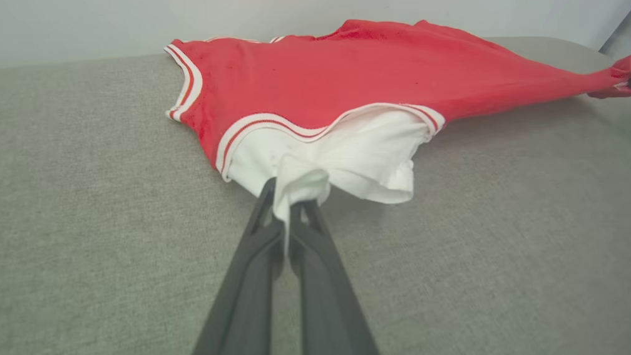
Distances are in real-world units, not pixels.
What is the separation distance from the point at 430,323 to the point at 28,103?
33.6 cm

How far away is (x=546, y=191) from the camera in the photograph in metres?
0.236

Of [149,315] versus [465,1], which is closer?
[149,315]

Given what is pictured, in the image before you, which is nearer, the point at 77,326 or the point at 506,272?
the point at 77,326

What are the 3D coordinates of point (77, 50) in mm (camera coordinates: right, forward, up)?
(-370, 438, 197)

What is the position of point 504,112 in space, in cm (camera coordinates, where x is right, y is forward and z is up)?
(18.4, 30.1, 6.4)

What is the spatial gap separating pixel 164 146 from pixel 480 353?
0.743ft

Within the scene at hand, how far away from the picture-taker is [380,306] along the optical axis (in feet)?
0.537

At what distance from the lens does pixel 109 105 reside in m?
0.240

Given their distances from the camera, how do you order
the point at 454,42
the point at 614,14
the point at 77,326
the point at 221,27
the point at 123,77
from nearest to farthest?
the point at 77,326 < the point at 123,77 < the point at 454,42 < the point at 221,27 < the point at 614,14

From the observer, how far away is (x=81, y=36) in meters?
0.426

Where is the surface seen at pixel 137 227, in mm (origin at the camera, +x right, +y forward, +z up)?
(-101, 169, -28)

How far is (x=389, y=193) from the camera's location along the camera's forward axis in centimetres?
16.3

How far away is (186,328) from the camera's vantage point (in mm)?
141

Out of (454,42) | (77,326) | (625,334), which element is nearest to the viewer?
(77,326)

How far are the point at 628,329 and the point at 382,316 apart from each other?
0.152 m

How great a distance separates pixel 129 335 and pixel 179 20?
0.478 meters

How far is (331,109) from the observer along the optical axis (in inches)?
9.94

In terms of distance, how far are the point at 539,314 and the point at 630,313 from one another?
0.068m

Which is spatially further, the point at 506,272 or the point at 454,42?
the point at 454,42

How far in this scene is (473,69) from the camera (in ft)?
1.128

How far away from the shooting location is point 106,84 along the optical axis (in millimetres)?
265

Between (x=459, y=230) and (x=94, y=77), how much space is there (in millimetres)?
335
